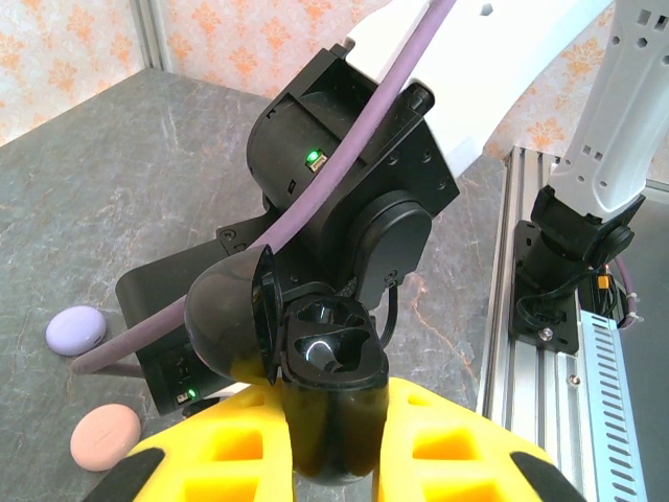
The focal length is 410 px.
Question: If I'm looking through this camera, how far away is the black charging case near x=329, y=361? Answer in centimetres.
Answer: 8.0 centimetres.

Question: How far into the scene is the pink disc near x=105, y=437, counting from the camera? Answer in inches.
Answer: 12.3 inches.

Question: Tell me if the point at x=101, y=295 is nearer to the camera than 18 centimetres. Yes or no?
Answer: No.

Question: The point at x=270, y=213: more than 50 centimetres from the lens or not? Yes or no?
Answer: No.

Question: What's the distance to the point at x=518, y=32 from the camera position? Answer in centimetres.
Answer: 14.8 centimetres.

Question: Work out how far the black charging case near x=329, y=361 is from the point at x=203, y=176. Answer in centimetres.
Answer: 54.6 centimetres.

